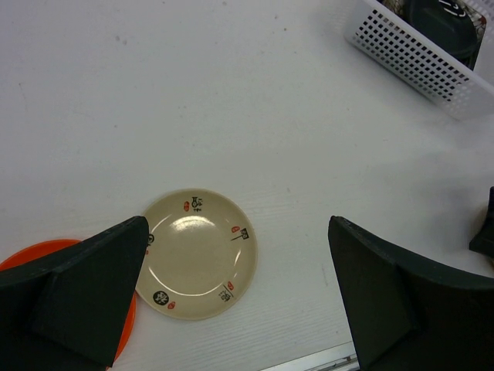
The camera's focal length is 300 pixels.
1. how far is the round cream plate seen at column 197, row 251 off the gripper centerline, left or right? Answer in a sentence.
Seen from the wrist camera, the round cream plate seen at column 197, row 251 is offset from the fingertips by 5.7 cm to the left.
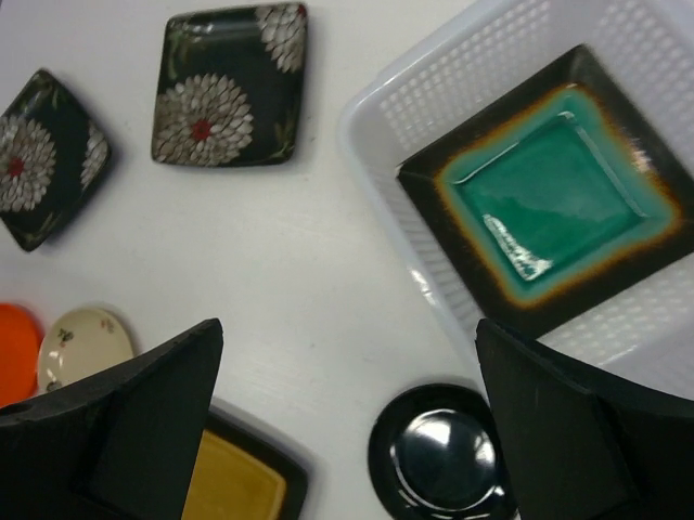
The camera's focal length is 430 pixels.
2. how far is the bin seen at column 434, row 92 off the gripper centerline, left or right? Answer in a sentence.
Seen from the wrist camera, the bin seen at column 434, row 92 is offset from the fingertips by 7.9 cm to the right.
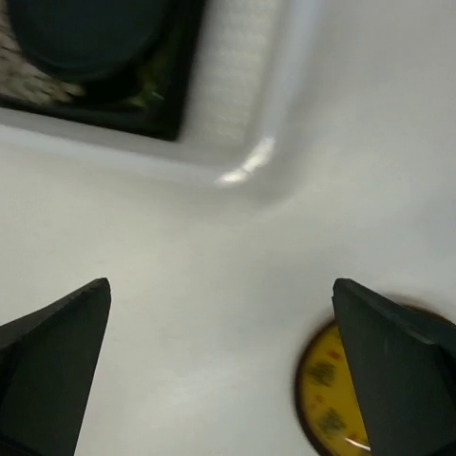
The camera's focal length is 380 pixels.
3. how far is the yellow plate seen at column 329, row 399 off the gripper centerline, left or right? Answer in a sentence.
Seen from the wrist camera, the yellow plate seen at column 329, row 399 is offset from the fingertips by 8.7 cm to the right.
